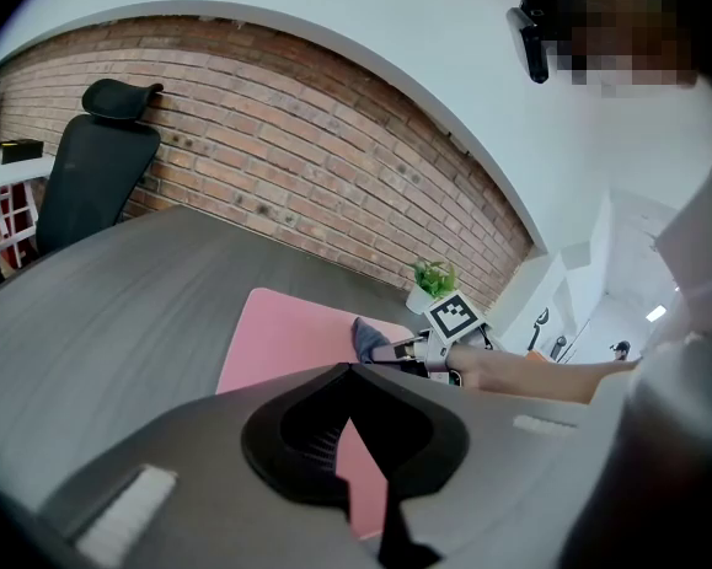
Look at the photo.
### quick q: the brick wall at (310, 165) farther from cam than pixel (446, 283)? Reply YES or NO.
NO

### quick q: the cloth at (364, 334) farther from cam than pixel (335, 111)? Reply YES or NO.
NO

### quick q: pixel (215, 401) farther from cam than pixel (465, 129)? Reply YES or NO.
NO

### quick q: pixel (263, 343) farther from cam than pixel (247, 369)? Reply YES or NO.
YES

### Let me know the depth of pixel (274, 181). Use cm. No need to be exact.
Approx. 54 centimetres

